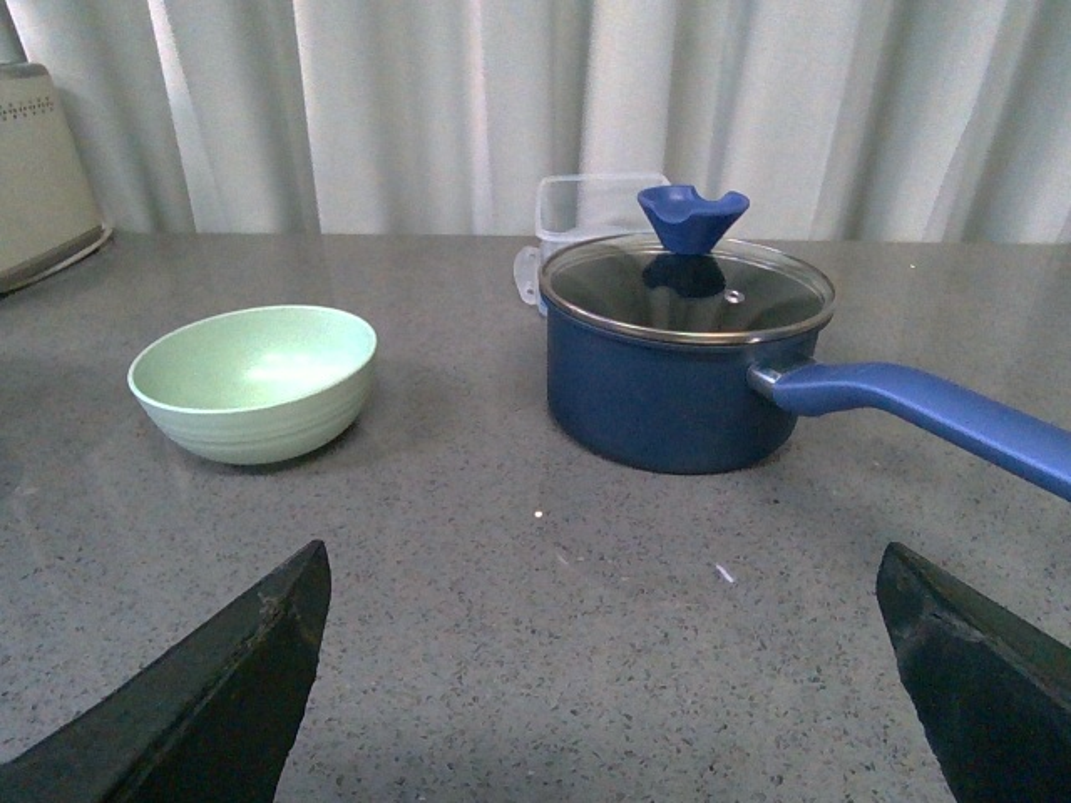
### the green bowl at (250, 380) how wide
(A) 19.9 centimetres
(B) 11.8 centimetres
B

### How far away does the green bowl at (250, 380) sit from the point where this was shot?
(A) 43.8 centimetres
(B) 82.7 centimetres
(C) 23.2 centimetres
A

